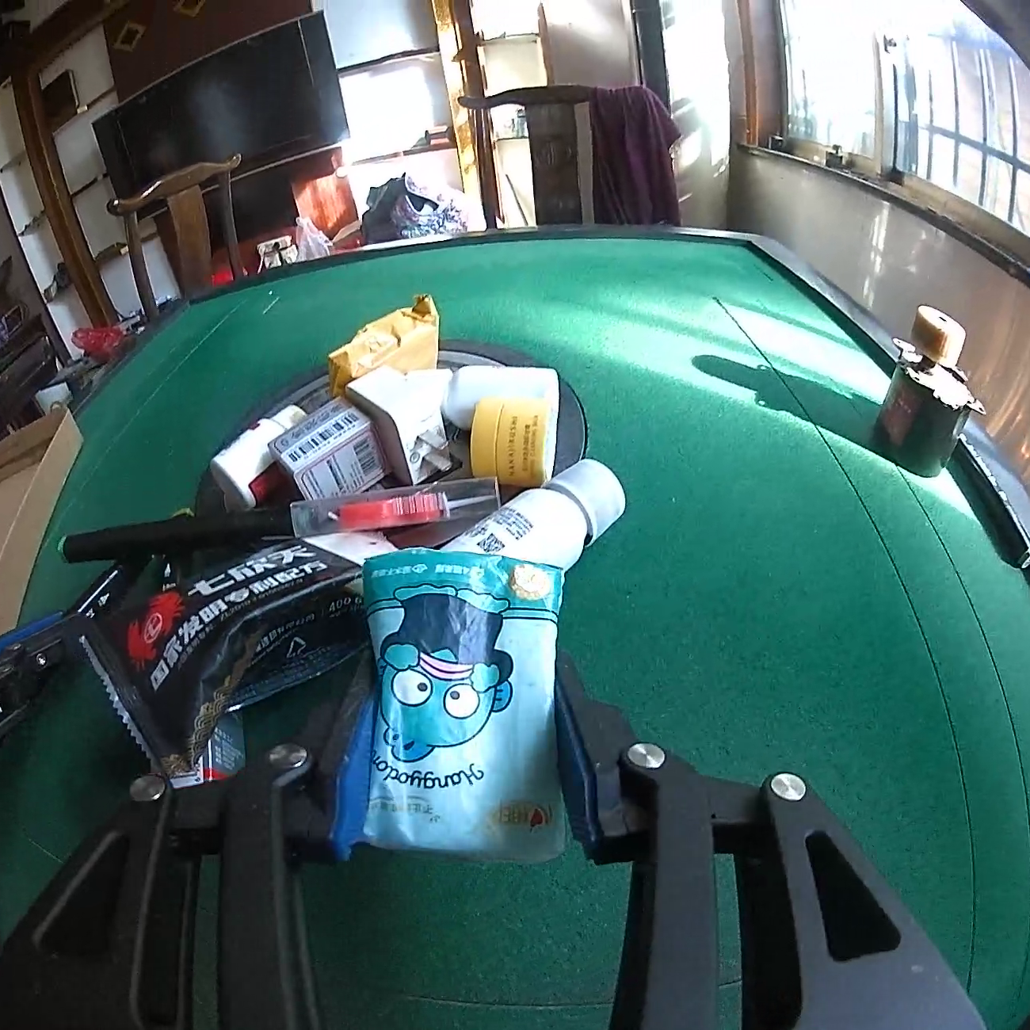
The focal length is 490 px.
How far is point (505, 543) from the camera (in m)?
0.168
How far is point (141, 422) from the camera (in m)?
0.358
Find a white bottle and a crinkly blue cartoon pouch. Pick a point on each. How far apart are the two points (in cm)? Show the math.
White bottle: pixel (548, 524), depth ≈ 17.4 cm
Crinkly blue cartoon pouch: pixel (464, 777), depth ≈ 8.9 cm
Offset across the image ≈ 6.1 cm
Depth offset = 17.4 - 8.9 = 8.5 cm
Distance = sqrt(offset across the image^2 + depth offset^2) = sqrt(6.1^2 + 8.5^2) = 10.5 cm
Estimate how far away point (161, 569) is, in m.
0.229
